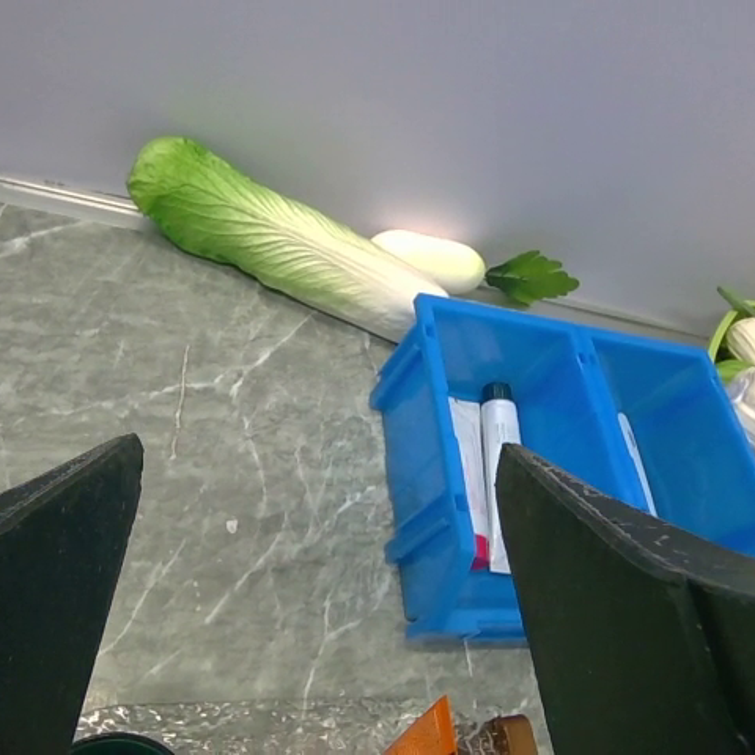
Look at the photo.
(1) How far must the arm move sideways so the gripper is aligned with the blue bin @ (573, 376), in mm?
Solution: Just about 193 mm to the right.
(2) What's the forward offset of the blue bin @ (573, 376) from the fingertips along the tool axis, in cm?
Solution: It's 24.7 cm.
